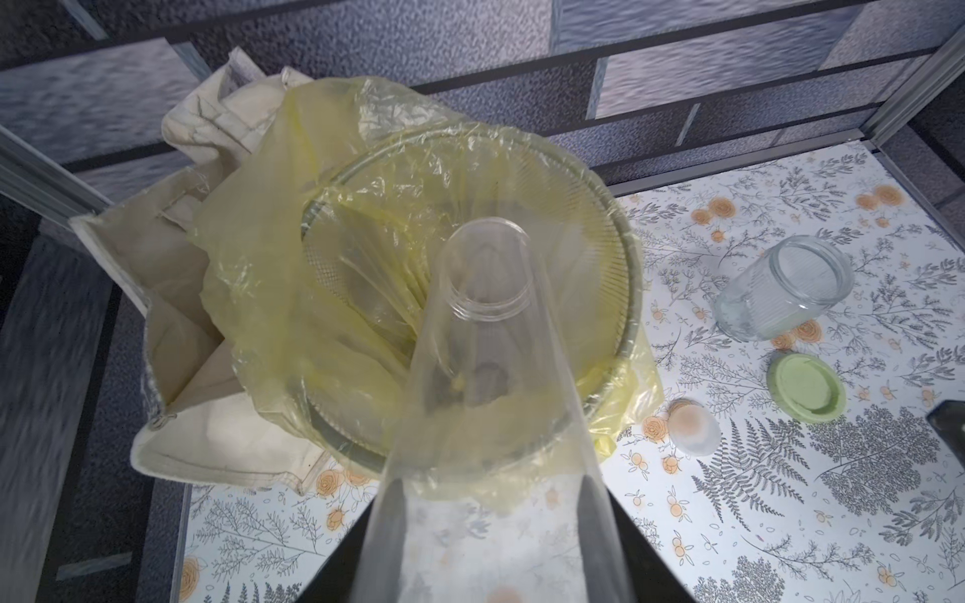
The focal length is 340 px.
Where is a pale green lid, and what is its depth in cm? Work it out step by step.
Pixel: (809, 394)
Edges: (777, 404), (835, 372)
Apparent size = sqrt((835 - 777)**2 + (404 - 372)**2) = 66 px
Actual size ~ 8.6 cm
Distance = focal length * actual size / apparent size = 340 * 8.6 / 66 = 44.3 cm
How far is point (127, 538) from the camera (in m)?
0.377
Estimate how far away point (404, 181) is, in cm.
27.1
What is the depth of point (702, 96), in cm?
49.5
